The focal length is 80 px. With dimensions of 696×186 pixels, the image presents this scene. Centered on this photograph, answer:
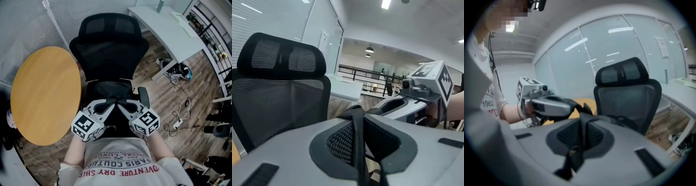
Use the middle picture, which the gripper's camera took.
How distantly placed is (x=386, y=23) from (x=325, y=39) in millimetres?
2426

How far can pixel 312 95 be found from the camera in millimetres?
477

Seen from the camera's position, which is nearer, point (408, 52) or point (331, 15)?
point (331, 15)

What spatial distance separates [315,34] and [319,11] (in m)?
0.436

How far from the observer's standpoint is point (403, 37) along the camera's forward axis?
2.364 m

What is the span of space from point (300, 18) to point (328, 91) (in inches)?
45.13

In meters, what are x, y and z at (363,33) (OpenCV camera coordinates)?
(0.524, -2.226, 2.632)

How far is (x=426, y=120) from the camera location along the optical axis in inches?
4.54

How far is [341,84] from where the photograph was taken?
4.517ft

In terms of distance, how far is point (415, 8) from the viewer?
1.350 m

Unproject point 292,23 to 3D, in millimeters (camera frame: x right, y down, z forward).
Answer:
(-732, -812, 755)

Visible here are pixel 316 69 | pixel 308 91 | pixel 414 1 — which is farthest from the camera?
pixel 414 1

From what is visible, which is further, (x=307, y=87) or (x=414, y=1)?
(x=414, y=1)

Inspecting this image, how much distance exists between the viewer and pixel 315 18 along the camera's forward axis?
1.096 meters

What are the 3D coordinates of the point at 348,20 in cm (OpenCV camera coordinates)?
(-8.7, -267.6, 247.9)

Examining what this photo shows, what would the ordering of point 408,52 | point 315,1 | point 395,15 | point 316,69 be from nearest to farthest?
1. point 316,69
2. point 315,1
3. point 395,15
4. point 408,52

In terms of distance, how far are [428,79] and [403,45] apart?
3590 mm

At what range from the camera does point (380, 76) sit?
3.214 meters

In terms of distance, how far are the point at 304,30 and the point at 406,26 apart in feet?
11.309

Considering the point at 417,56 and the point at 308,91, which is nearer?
the point at 308,91

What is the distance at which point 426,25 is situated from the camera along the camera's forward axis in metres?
1.779

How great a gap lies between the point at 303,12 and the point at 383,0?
70.61 inches

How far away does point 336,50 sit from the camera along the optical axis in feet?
9.127
